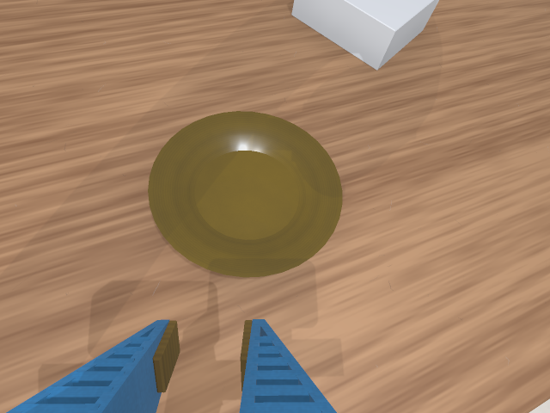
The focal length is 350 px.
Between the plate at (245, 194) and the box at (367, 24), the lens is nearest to the plate.
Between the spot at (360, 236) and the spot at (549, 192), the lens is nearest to the spot at (360, 236).
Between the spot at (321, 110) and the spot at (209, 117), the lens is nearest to the spot at (209, 117).
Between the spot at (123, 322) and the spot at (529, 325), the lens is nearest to the spot at (123, 322).
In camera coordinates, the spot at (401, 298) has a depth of 10.3 in.
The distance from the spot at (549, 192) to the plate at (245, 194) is 11.5 in.
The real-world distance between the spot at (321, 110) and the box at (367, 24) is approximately 4.2 in.
